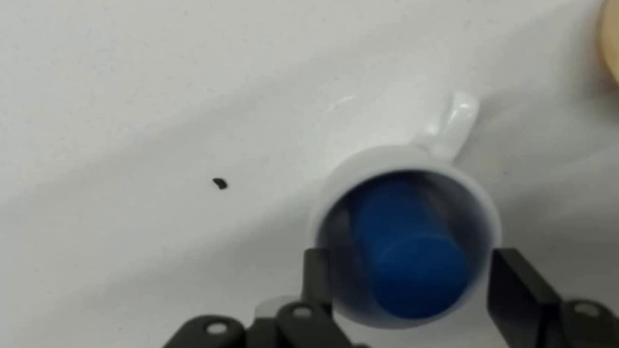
is the surface at (353, 11) further away than 10 centimeters from cam
(yes/no) yes
Is the surface at (23, 15) or the surface at (205, 300) the nearer one? Between the surface at (23, 15) and the surface at (205, 300), the one more in the foreground is the surface at (23, 15).
Where along the depth axis is the surface at (593, 155), counting from the camera in centimetres? Round it. In this image, the depth of the surface at (593, 155) is roughly 21 centimeters.
I'd like the distance from the camera to the surface at (495, 179). (Unit: centimetres) Round it. Along the camera's viewing axis, the surface at (495, 179) is 21 centimeters out.
How far is the surface at (23, 15) to the surface at (353, 11) in centimetres? Round it. The segment joining the surface at (23, 15) and the surface at (353, 11) has a length of 11 centimeters.
